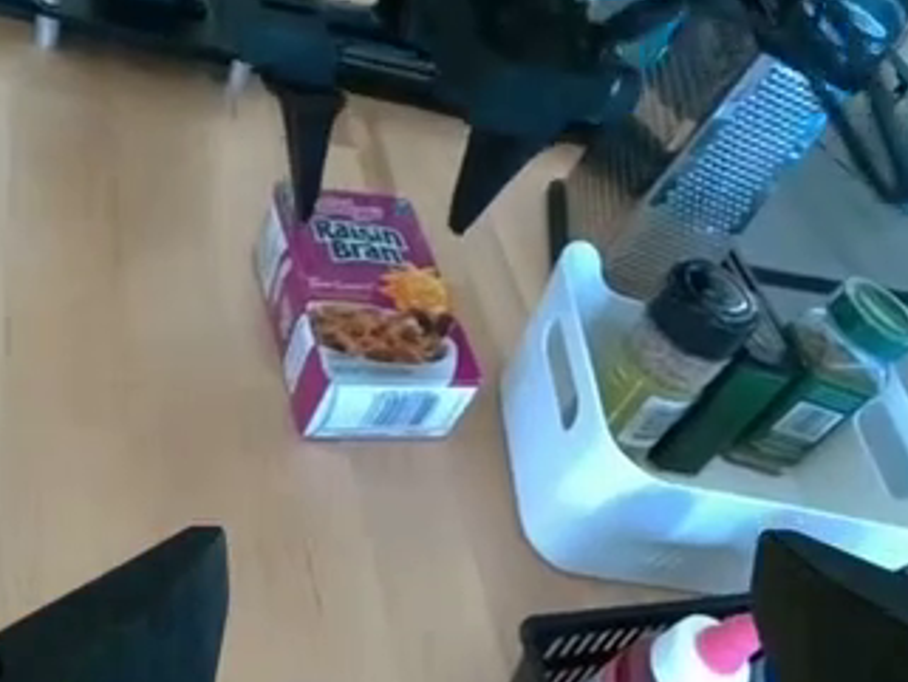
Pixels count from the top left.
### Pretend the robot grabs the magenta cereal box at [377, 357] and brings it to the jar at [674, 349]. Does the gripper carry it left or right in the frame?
right

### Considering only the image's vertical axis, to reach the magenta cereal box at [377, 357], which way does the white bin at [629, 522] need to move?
up

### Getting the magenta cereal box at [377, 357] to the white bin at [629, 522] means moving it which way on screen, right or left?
right

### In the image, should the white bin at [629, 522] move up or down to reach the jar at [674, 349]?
up

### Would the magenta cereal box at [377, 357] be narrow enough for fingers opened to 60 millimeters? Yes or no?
no

